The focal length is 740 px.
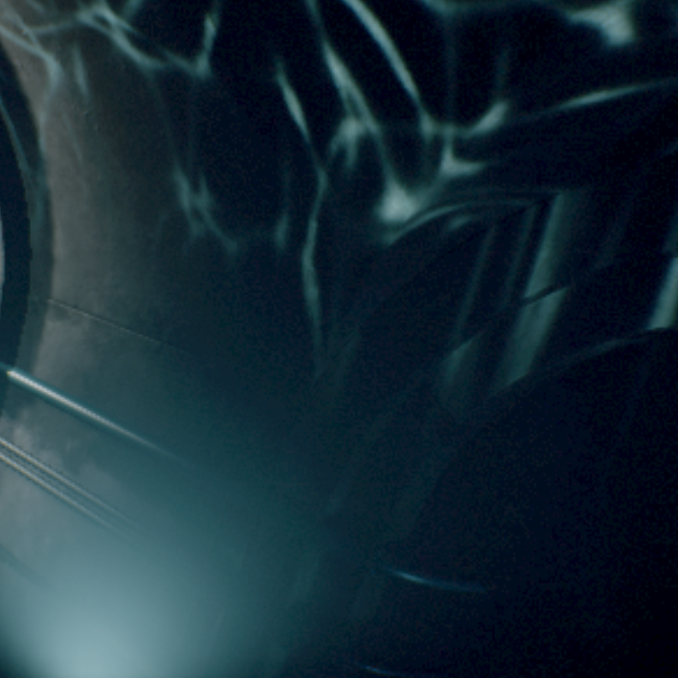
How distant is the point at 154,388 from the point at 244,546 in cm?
117

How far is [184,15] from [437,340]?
6.20ft

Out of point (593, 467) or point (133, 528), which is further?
point (133, 528)

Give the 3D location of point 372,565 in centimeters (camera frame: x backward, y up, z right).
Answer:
(-352, -108, 15)

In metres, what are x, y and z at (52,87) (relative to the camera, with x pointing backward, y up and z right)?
(-4.25, 1.46, -1.69)

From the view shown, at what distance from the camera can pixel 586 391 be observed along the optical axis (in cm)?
379

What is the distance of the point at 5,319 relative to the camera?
5.17 meters

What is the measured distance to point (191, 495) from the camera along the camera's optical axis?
170 inches

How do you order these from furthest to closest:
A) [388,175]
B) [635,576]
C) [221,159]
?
[221,159] > [635,576] > [388,175]

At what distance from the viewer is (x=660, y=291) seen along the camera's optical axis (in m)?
3.42

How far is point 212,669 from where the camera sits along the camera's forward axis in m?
3.96

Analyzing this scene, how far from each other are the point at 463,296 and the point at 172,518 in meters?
2.17

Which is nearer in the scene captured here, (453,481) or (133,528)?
(453,481)

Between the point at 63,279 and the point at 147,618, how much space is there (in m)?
2.35

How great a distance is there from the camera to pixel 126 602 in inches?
175

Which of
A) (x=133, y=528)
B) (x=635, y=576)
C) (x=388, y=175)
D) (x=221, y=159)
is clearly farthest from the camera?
(x=133, y=528)

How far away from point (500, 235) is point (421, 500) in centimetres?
143

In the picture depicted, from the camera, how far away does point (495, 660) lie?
12.2 feet

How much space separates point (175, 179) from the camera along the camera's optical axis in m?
4.09

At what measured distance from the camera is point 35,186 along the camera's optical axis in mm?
4954

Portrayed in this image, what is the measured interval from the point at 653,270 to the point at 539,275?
47 centimetres

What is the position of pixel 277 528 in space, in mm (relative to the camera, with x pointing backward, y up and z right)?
(-3943, -1029, -343)

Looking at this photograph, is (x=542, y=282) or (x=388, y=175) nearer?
(x=388, y=175)
